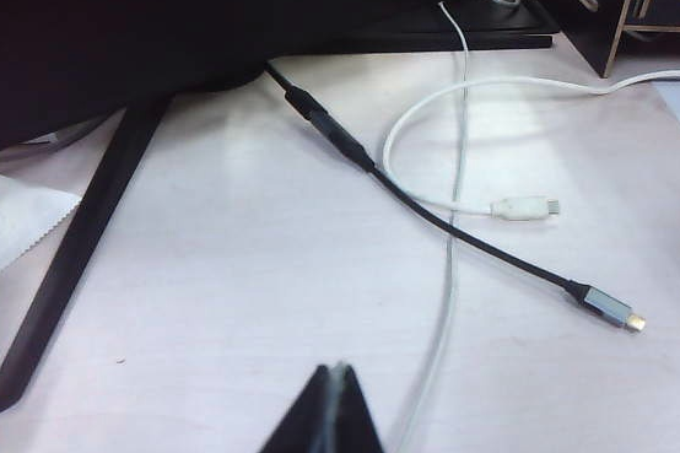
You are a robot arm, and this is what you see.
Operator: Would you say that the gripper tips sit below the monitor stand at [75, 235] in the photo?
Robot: yes
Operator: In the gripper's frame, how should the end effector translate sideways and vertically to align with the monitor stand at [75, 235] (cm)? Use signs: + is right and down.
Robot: (-15.7, 9.5)
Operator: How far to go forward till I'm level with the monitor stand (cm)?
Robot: 17.0
